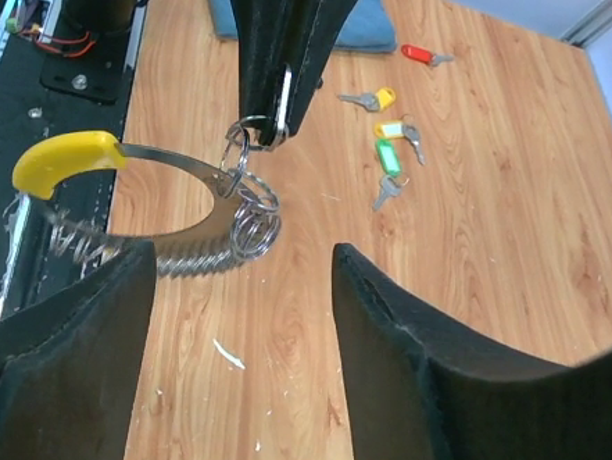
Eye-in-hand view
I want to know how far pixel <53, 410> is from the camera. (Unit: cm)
It's roughly 7.9 centimeters from the lens.

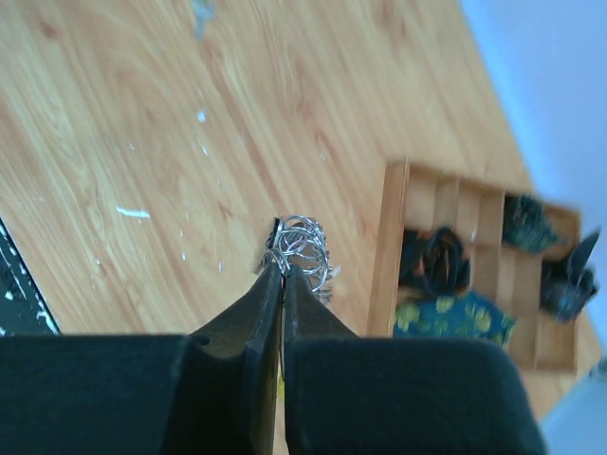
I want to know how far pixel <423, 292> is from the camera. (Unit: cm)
It's roughly 45.9 centimeters from the lens.

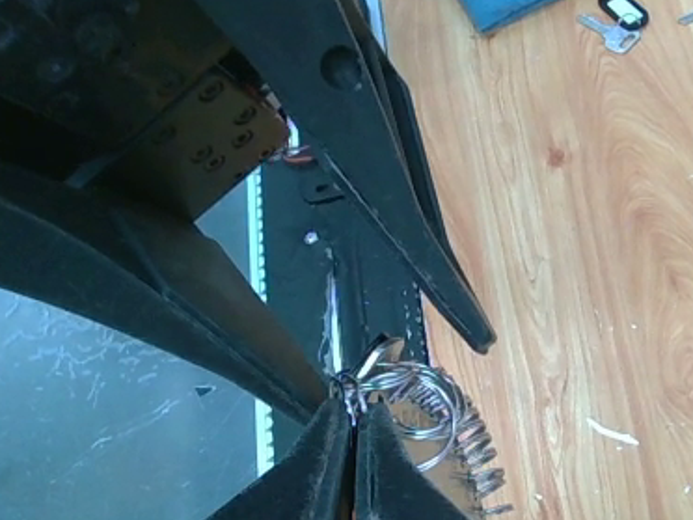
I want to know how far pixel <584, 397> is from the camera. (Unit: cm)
It's roughly 45.9 centimeters from the lens.

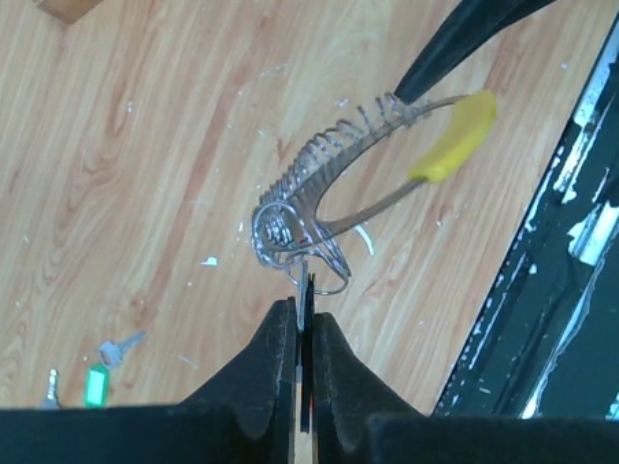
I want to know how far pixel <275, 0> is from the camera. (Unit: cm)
It's roughly 46.0 centimeters from the lens.

